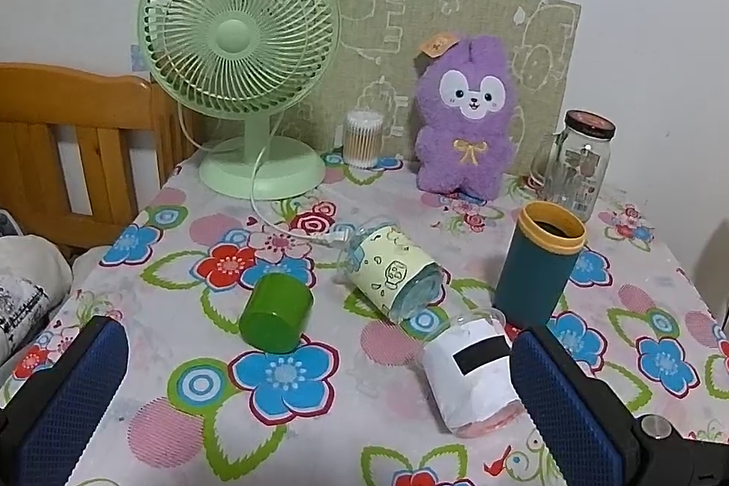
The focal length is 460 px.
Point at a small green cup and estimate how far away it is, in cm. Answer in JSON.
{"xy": [275, 313], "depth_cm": 34.2}
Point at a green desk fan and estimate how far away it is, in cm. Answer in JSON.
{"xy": [237, 22], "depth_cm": 43.5}
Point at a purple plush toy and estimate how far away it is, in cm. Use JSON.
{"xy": [467, 90], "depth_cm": 57.9}
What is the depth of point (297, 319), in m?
0.353
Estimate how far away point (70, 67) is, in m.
0.708
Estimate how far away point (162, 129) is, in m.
0.699
